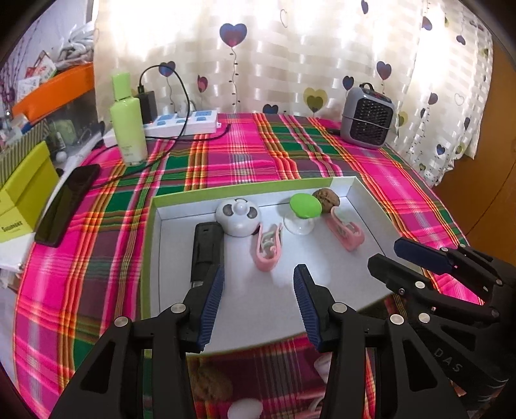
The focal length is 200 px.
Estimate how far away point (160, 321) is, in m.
0.066
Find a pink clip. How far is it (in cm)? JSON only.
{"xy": [350, 234], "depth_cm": 18.6}
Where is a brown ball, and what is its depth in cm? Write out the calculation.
Pixel: (326, 197)
Edges: (321, 188), (332, 207)
Span in pixels = √((332 - 321)² + (207 - 188)²) = 22 px
Physical span ≈ 2.4 cm
Depth = focal length × physical span / span in pixels = 200 × 2.4 / 22 = 21.8 cm
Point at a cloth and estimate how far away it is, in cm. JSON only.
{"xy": [278, 146], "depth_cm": 33.4}
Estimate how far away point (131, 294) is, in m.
0.143
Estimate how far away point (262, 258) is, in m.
0.163
